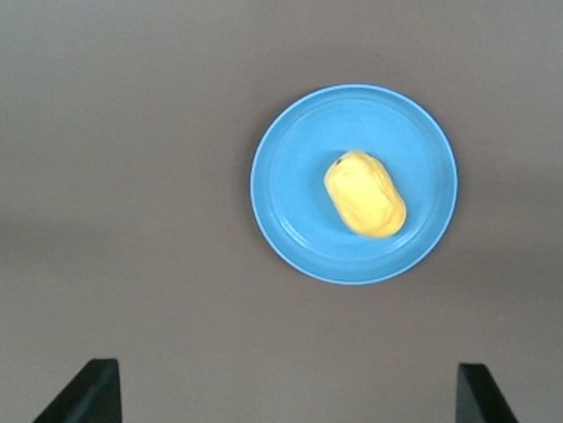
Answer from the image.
Q1. Less than 0.23 meters from the camera: is that where the spot at pixel (160, 146) is?
A1. No.

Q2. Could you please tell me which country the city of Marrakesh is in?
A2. It is in Morocco.

Q3. How far is the potato near (365, 192) to the plate near (291, 181), in m? Reply in plain English.
A3. Straight line: 0.084 meters.

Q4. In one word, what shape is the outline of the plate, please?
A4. Round

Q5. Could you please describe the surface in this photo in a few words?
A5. A plain greyish-brown surface.

Q6. Let me know the depth of the plate near (291, 181). Report lengths in m. Reply in plain English.
A6. 0.565 meters, roughly.

Q7. Could you estimate how far the spot at pixel (147, 140) is from the camera, in m? Reply in plain English.
A7. It's 0.565 meters away.

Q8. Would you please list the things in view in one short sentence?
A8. There is a blue plate with a yellow, potato-like object on it, and two dark gripper fingers at the bottom edge.

